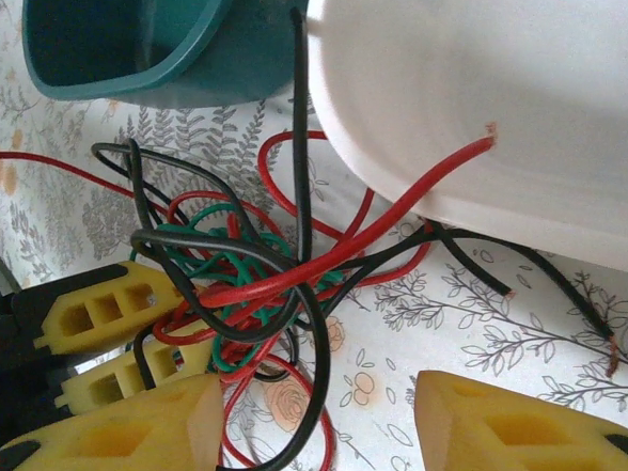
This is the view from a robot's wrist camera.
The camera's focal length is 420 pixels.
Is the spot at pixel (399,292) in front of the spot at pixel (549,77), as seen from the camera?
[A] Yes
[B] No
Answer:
B
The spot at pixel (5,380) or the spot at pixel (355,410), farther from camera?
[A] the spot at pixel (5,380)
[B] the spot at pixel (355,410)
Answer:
B
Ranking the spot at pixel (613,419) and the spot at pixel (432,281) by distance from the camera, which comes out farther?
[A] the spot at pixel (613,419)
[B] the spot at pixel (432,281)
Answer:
B
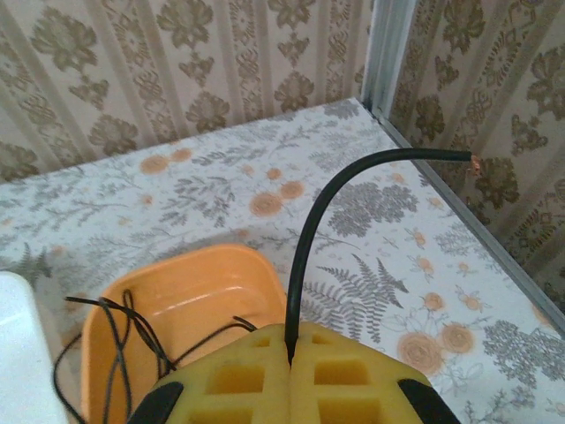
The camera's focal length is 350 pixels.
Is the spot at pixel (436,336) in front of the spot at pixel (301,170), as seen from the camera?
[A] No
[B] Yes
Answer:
B
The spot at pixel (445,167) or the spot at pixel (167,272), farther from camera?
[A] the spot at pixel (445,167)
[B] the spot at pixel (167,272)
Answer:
A
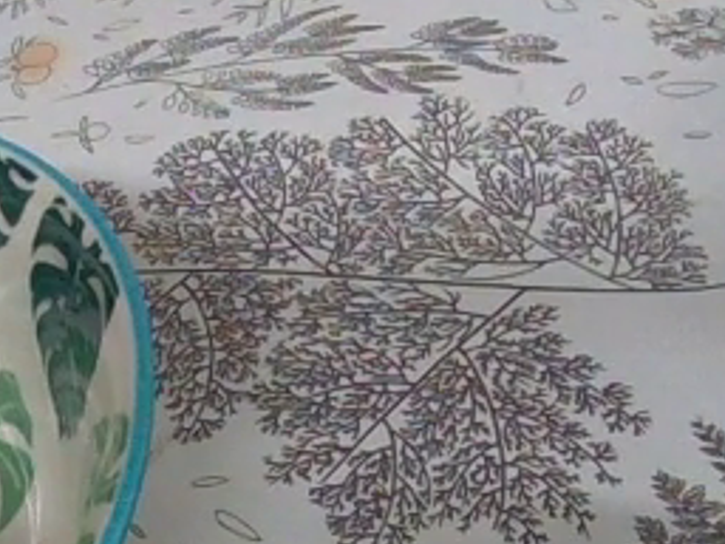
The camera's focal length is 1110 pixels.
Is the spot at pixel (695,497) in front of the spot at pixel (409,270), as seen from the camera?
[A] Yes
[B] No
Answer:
A
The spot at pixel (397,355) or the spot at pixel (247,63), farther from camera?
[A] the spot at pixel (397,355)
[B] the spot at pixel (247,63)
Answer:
B
